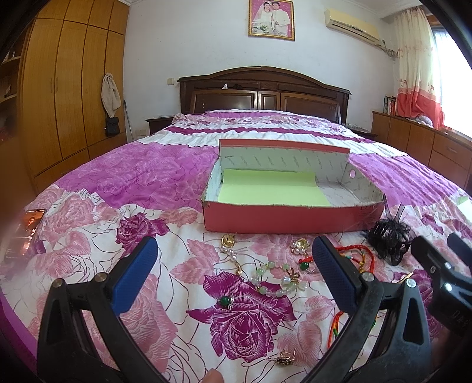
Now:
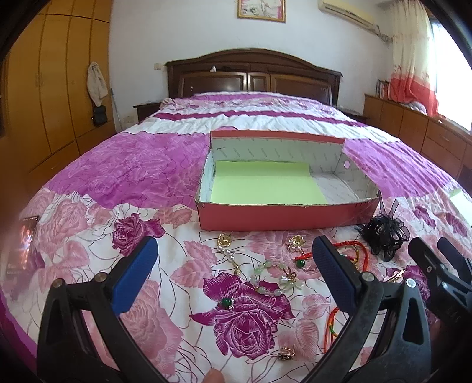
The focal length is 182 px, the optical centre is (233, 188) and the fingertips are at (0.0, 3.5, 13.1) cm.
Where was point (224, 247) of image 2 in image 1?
[227, 247]
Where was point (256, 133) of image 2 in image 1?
[263, 142]
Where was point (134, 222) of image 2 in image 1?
[140, 220]
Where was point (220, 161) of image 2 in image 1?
[228, 170]
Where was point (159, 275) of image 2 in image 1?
[159, 268]
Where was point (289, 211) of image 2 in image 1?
[293, 213]
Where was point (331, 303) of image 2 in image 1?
[335, 305]
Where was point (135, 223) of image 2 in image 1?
[140, 220]
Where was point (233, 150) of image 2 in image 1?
[241, 159]
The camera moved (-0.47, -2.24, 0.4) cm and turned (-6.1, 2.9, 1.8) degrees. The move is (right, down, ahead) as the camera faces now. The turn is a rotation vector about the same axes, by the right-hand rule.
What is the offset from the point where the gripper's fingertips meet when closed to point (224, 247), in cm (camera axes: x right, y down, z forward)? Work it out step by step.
Same point in image 1: (227, 247)
Lens distortion: small
Without the rotation = (227, 247) rotated by (6.1, -2.9, -1.8) degrees = (220, 227)
Disparity in y = 227 - 247 = -20 px
Pixels from centre = 227 - 188 = 39 px
Depth = (focal length * move down - pixels from centre * move ahead) / disparity = (182 * (-2.24) - 39 * 0.4) / (-20) = (-407.68 - 15.6) / (-20) = -423.28 / (-20) = 21.2 cm
Right of the camera: about -1.0 cm
Down from the camera: about 7.2 cm
Offset = (right, down, depth) - fingertips = (-1.0, 7.2, 21.2) - (0.0, 3.5, 13.1) = (-1.0, 3.7, 8.1) cm
Would the fingertips close on that exact spot? no
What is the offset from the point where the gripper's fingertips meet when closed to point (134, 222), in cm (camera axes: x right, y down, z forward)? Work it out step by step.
Same point in image 1: (140, 220)
Lens distortion: large, but it mostly cancels out here
Without the rotation = (140, 220) rotated by (6.1, -2.9, -1.8) degrees = (130, 204)
Disparity in y = 204 - 222 = -18 px
Pixels from centre = 204 - 188 = 16 px
Depth = (focal length * move down - pixels from centre * move ahead) / disparity = (182 * (-2.24) - 16 * 0.4) / (-18) = (-407.68 - 6.4) / (-18) = -414.08 / (-18) = 23.0 cm
Right of the camera: about -14.1 cm
Down from the camera: about 5.0 cm
Offset = (right, down, depth) - fingertips = (-14.1, 5.0, 23.0) - (0.0, 3.5, 13.1) = (-14.1, 1.5, 9.9) cm
Would the fingertips close on that exact spot? no
